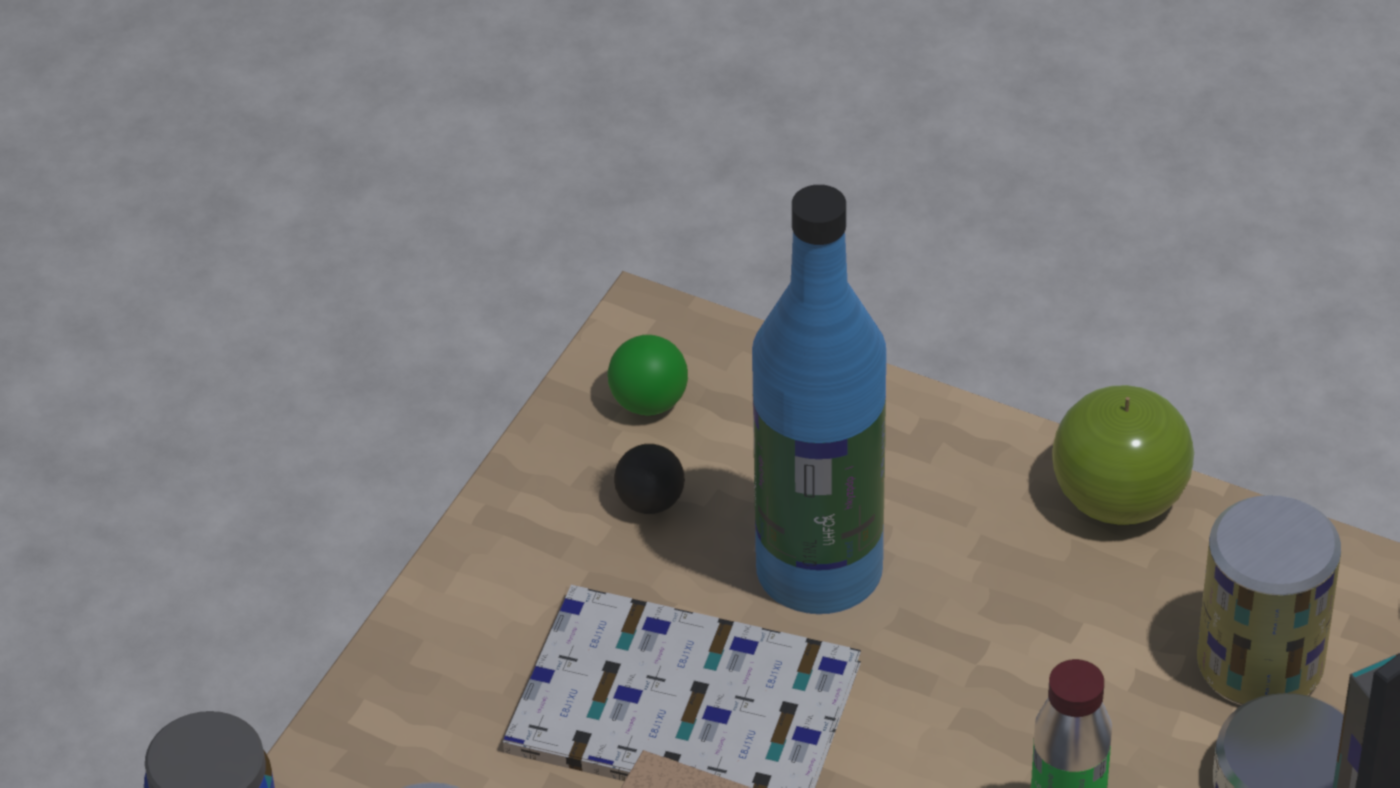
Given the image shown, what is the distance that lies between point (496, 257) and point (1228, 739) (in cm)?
156.4

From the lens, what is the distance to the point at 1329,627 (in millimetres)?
2276

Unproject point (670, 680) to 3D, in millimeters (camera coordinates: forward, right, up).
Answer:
(2309, -17, -166)

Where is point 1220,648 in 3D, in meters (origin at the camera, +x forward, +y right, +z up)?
(2.275, 0.297, -0.145)

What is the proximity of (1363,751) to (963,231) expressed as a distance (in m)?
1.95

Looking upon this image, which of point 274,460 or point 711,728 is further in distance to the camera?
point 274,460

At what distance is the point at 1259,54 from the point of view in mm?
3859

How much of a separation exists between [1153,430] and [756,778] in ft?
1.05

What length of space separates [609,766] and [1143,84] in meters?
1.72

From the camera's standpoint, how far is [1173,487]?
92.84 inches

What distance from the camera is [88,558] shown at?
345.0cm

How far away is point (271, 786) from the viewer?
213.9 centimetres

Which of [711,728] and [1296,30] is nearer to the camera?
[711,728]

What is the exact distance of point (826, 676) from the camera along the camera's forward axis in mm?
2308

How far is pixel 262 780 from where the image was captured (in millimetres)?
2129

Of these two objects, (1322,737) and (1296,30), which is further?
(1296,30)

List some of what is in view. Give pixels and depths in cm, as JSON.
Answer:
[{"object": "ball", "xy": [647, 374], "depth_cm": 243.3}, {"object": "bottle", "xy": [819, 424], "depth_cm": 223.5}]

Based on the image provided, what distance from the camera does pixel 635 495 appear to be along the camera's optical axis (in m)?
2.39
